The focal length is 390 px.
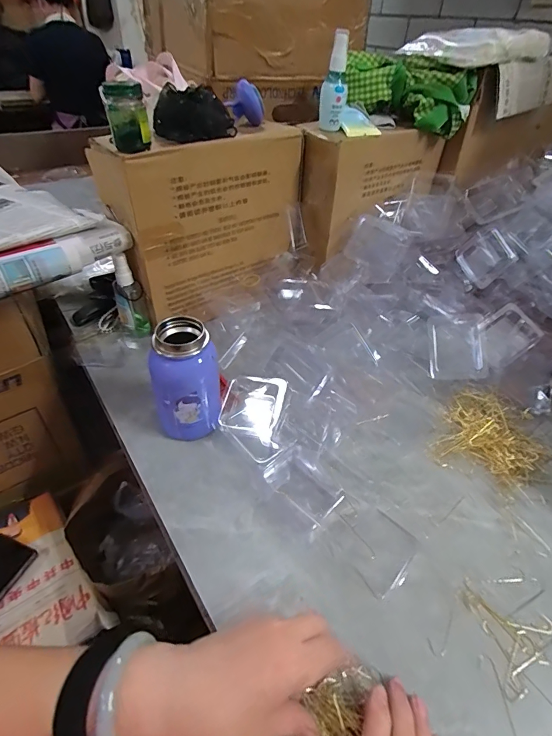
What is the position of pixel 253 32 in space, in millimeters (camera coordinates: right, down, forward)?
(-37, -564, 628)

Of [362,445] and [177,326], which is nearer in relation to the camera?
[177,326]

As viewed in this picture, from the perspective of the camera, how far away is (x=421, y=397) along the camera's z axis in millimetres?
550

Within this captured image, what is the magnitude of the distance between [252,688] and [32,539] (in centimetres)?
57.2

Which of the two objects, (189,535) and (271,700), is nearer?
(271,700)

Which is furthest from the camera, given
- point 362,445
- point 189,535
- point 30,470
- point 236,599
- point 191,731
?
point 30,470

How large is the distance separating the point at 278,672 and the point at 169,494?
0.218m

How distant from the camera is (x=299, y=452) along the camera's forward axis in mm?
461

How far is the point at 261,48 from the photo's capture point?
0.655 metres

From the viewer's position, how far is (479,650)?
33.8 centimetres

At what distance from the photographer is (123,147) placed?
456mm

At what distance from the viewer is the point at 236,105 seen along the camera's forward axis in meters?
0.563

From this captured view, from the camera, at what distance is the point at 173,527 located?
40.5 cm

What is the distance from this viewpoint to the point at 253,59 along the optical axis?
664 millimetres

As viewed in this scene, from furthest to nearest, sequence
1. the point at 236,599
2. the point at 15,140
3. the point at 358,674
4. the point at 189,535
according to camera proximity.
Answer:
the point at 15,140 > the point at 189,535 > the point at 236,599 > the point at 358,674

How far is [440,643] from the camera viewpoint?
0.340m

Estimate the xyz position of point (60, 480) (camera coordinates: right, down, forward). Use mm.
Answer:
(-413, 214, 772)

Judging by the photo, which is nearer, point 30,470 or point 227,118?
point 227,118

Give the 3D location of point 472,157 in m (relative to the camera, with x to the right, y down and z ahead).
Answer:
(0.368, -0.396, 0.703)

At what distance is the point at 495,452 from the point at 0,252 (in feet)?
2.069

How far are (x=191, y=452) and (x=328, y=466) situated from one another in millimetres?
162

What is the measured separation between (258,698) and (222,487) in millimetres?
206

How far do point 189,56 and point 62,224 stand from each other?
538 millimetres
